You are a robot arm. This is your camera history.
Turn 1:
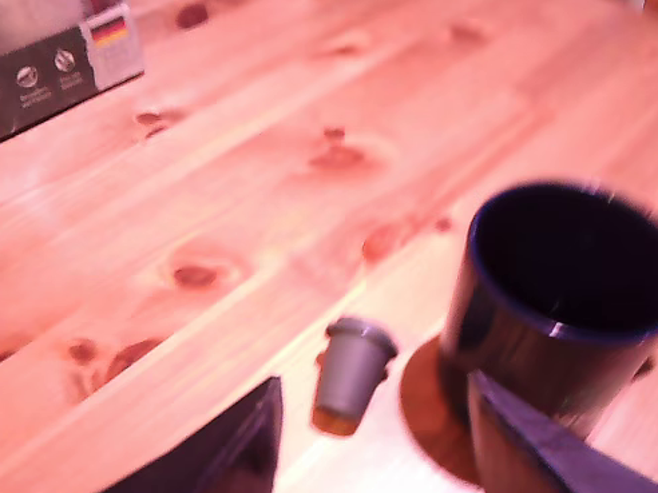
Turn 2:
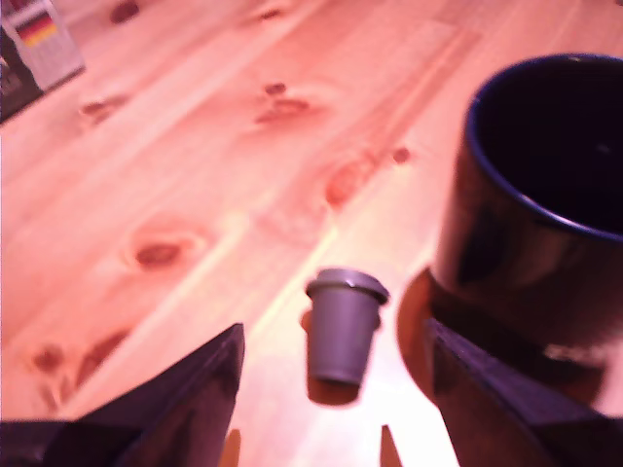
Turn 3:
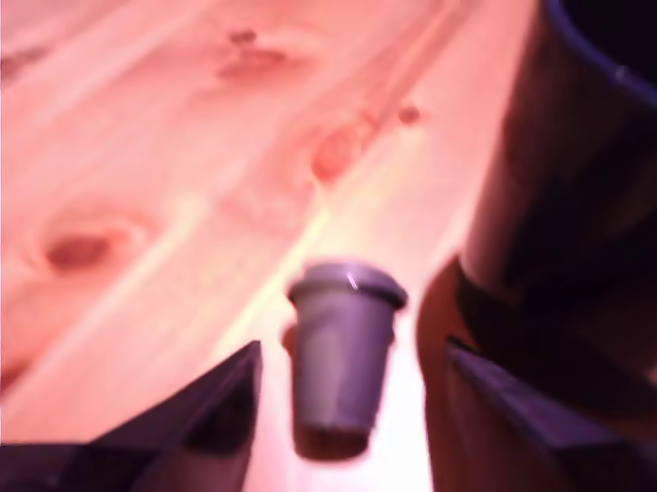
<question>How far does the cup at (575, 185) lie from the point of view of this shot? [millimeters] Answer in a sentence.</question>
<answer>The camera is separated from the cup at (575, 185) by 86 millimeters.</answer>
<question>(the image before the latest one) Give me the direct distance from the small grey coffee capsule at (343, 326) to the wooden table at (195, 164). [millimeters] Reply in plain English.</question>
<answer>Straight-line distance, the small grey coffee capsule at (343, 326) to the wooden table at (195, 164): 152 millimeters.</answer>
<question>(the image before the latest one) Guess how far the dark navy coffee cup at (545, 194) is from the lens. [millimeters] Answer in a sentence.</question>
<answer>The estimated depth of the dark navy coffee cup at (545, 194) from the camera is 191 millimeters.</answer>
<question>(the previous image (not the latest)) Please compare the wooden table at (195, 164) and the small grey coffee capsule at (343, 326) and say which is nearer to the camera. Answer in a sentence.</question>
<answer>Of the wooden table at (195, 164) and the small grey coffee capsule at (343, 326), the shallower in depth is the small grey coffee capsule.</answer>
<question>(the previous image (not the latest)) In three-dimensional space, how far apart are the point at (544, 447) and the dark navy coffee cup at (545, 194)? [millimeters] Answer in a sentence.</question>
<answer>Between the point at (544, 447) and the dark navy coffee cup at (545, 194), the distance is 145 millimeters.</answer>
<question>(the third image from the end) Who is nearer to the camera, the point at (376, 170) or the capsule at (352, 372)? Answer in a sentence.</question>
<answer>Measured from the camera, the closer of the point at (376, 170) and the capsule at (352, 372) is the capsule at (352, 372).</answer>
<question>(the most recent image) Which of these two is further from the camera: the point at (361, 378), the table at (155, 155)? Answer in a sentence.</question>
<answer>Between the point at (361, 378) and the table at (155, 155), the one lying at greater depth is the table at (155, 155).</answer>
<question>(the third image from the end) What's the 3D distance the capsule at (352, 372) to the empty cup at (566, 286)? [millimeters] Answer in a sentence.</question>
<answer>The actual distance between the capsule at (352, 372) and the empty cup at (566, 286) is close to 109 millimeters.</answer>
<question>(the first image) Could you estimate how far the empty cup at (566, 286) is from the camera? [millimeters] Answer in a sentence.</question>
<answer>In camera coordinates, the empty cup at (566, 286) has a depth of 285 millimeters.</answer>
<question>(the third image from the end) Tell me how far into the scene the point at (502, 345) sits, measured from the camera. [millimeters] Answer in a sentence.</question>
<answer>The z-distance from the camera to the point at (502, 345) is 225 millimeters.</answer>
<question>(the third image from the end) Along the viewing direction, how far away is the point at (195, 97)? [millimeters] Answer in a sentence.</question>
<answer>The depth of the point at (195, 97) is 446 millimeters.</answer>
